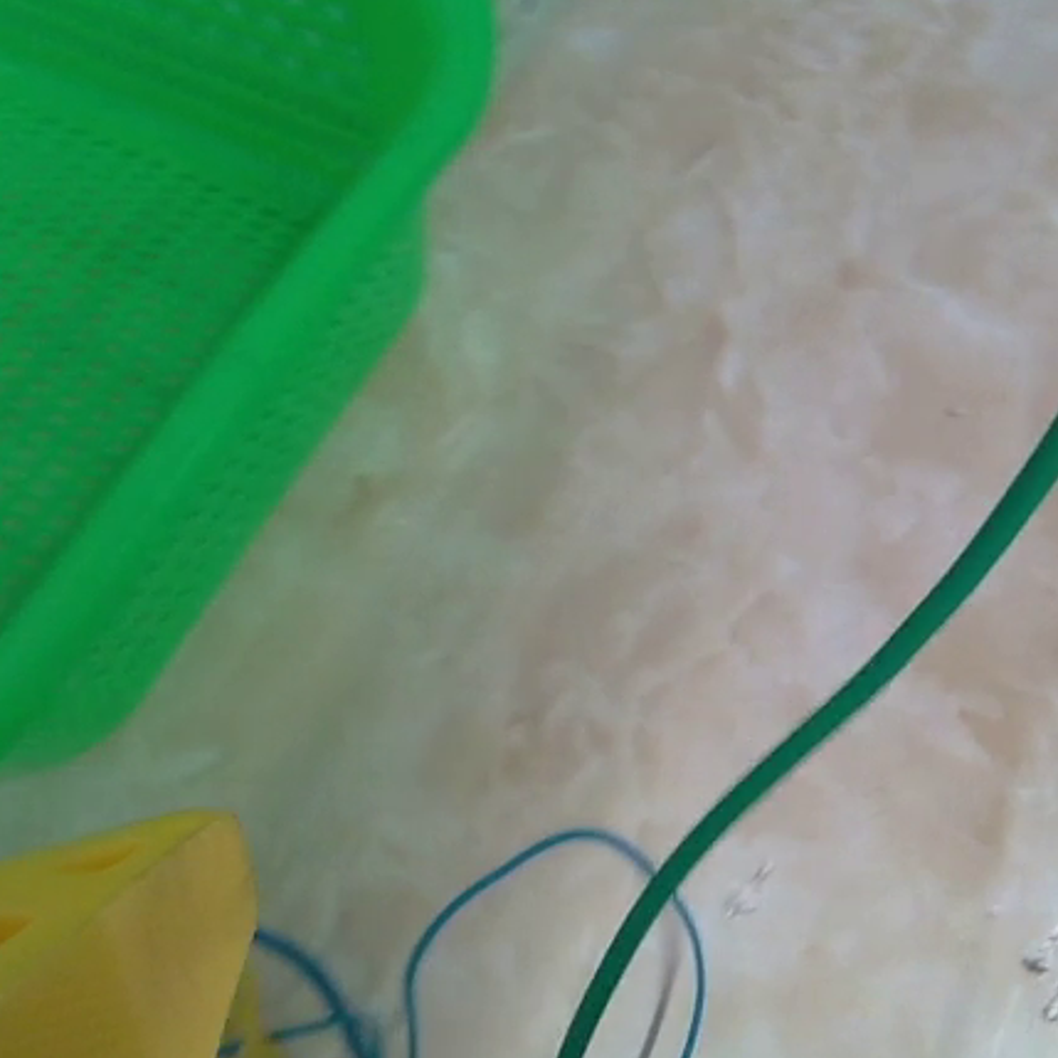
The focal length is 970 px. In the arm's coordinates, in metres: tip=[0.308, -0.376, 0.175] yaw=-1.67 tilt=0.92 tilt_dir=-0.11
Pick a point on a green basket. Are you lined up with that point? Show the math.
Green basket: pixel (171, 129)
Where the gripper would land if lowered straight down: (651, 945)
Error right in the picture ≈ -0.167 m
Error up in the picture ≈ 0.253 m
Picture right, in the arm's axes = (cos(yaw), sin(yaw)) = (cos(-1.67), sin(-1.67)) = (-0.099, -0.995)
Picture up, in the arm's axes = (-sin(yaw), cos(yaw)) = (0.995, -0.099)
Move = error right × picture right + error up × picture up = -0.167 × (-0.099, -0.995) + 0.253 × (0.995, -0.099) = (0.268, 0.141) m
Goal = tip + move = (0.308, -0.376) + (0.268, 0.141) = (0.576, -0.235) m
Distance to move = √(0.268² + 0.141²) = 0.303 m
Lined up (within 0.02 m)? 0.303 ≥ 0.02, so no
